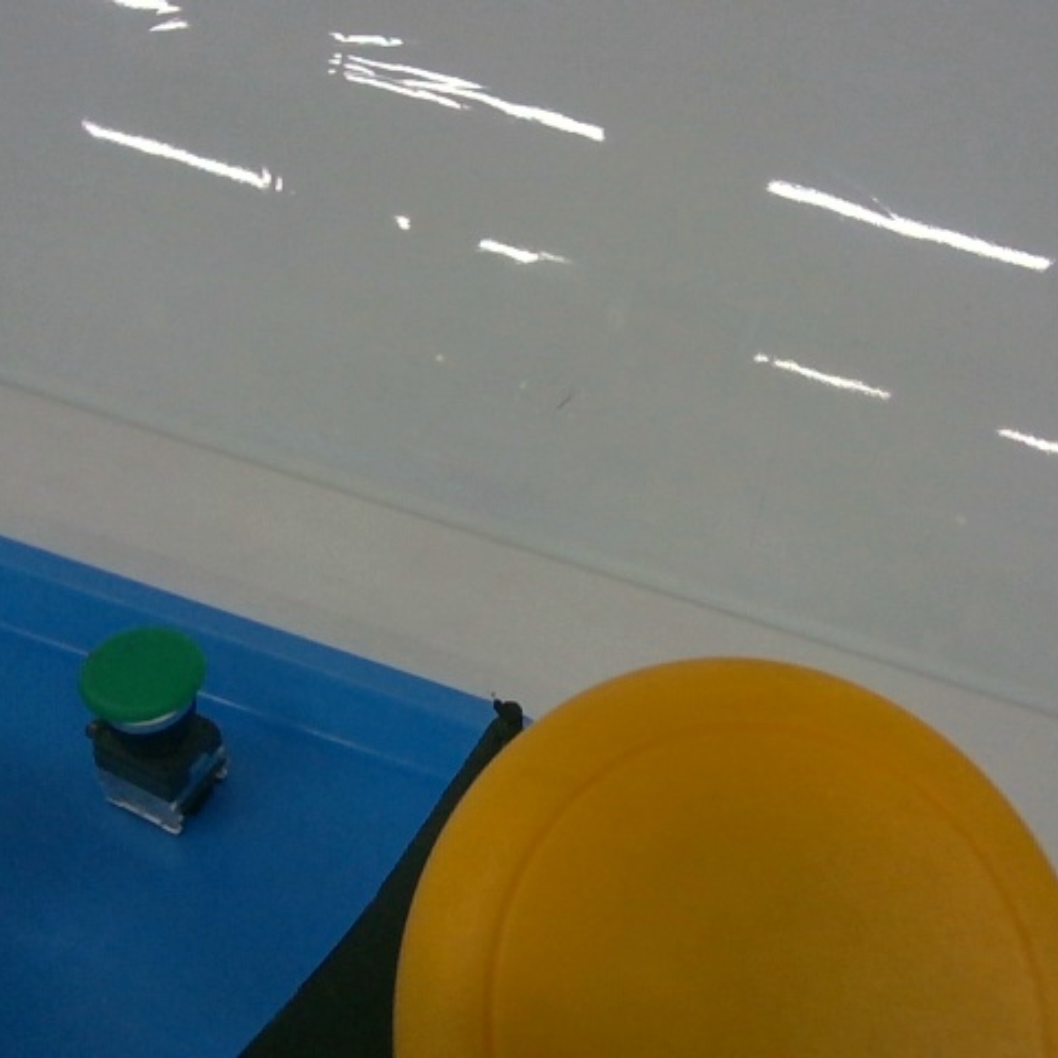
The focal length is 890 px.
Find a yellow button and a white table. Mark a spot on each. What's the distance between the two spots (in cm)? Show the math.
Yellow button: at (752, 871), depth: about 6.5 cm
White table: at (576, 600), depth: about 46.3 cm
Difference across the image: about 0.8 cm
Depth difference = 46.3 - 6.5 = 39.8 cm
Straight-line distance = sqrt(difference across the image^2 + depth difference^2) = sqrt(0.8^2 + 39.8^2) = 39.8 cm
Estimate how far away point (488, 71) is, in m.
0.423
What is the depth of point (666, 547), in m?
0.490
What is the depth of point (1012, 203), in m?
0.414
